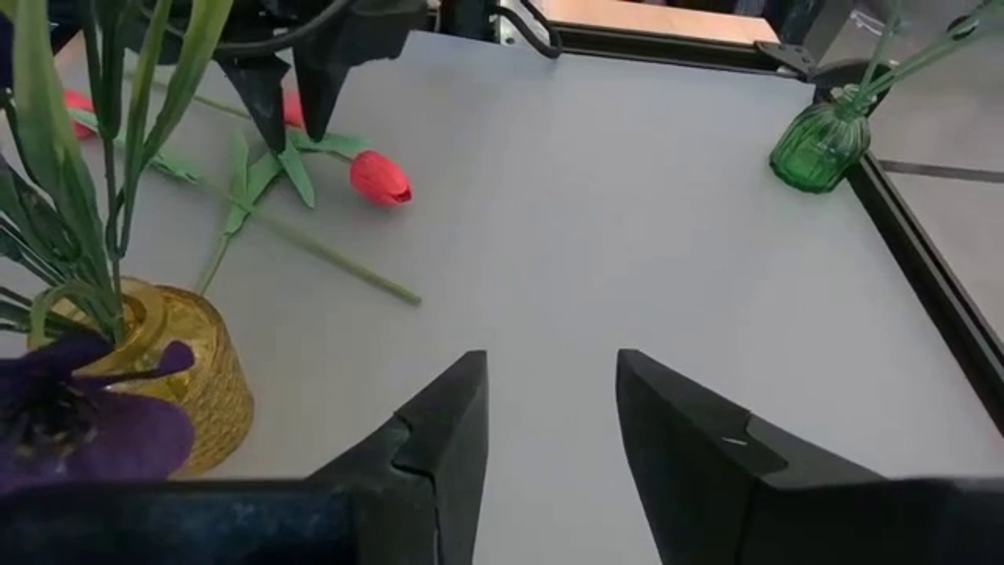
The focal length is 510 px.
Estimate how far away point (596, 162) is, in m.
0.43
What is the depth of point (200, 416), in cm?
22.1
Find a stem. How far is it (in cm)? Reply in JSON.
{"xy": [316, 248], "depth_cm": 34.4}
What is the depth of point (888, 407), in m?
0.33
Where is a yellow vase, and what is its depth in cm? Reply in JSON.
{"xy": [168, 314], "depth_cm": 20.7}
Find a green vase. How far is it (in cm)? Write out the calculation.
Location: (824, 142)
Edge pixels: (797, 116), (851, 164)
Size in the image = √((851 - 797)² + (164 - 116)²) = 72 px
True size ≈ 6.1 cm
Distance from the camera = focal length × true size / size in the image = 510 × 6.1 / 72 = 43.2 cm
